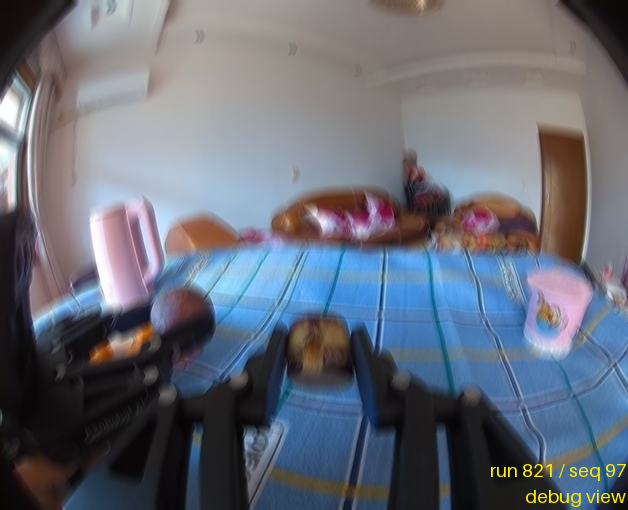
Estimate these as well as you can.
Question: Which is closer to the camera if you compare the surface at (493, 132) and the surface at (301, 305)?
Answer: the surface at (301, 305)

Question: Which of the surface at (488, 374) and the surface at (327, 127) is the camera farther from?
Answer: the surface at (327, 127)

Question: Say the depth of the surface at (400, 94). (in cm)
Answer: 340.5 cm

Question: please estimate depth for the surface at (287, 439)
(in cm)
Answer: 15.7 cm

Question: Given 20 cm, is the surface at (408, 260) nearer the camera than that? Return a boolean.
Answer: false

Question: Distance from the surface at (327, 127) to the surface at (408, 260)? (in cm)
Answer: 311.8 cm

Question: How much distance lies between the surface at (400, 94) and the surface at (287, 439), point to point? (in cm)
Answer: 496.0 cm

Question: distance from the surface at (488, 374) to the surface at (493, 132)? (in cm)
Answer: 424.8 cm

